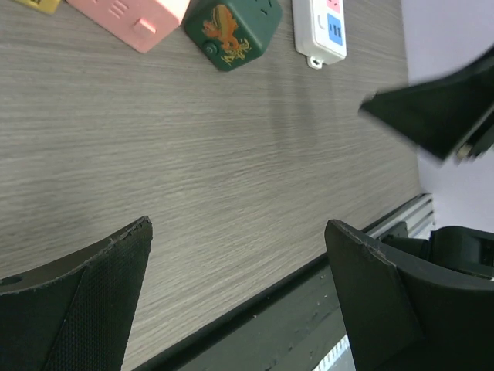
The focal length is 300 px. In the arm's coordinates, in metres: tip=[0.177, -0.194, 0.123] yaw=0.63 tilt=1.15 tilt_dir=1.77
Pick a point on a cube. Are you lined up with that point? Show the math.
Cube: pixel (234, 31)
Going straight down, the gripper lands at: (142, 222)
Error right in the picture ~ 0.046 m
Error up in the picture ~ 0.150 m
Picture right, in the arm's axes = (cos(yaw), sin(yaw)) = (cos(0.63), sin(0.63)) = (0.808, 0.589)
Picture up, in the arm's axes = (-sin(yaw), cos(yaw)) = (-0.589, 0.808)
Move = error right * picture right + error up * picture up = 0.046 * (0.808, 0.589) + 0.150 * (-0.589, 0.808) = (-0.051, 0.148) m
Goal = tip + move = (0.177, -0.194) + (-0.051, 0.148) = (0.126, -0.046) m
Length of the move = sqrt((-0.051)**2 + 0.148**2) = 0.157 m
Lined up (within 0.02 m)? 0.157 >= 0.02, so no
